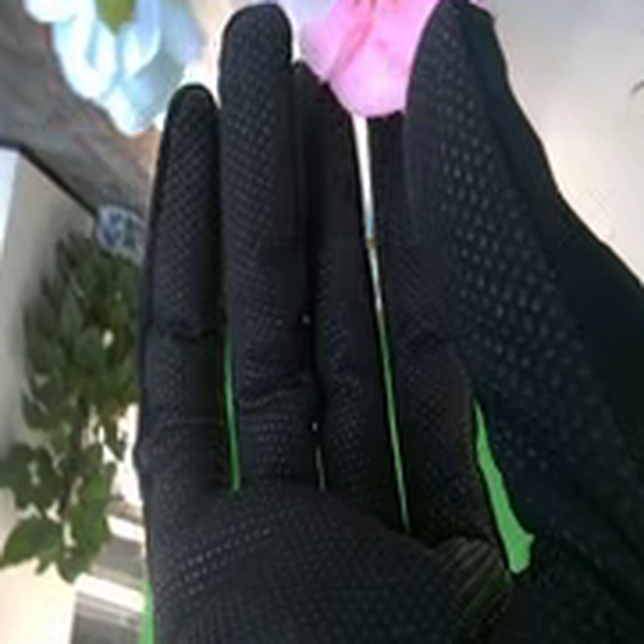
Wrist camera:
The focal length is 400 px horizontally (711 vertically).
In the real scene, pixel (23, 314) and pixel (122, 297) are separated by 58 centimeters, point to point.
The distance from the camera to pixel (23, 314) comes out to 265 centimeters.
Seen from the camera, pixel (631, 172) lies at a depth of 17 centimeters.
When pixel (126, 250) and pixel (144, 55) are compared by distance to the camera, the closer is pixel (144, 55).
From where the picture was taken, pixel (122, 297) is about 285 centimeters away.
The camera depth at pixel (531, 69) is 15 centimeters.
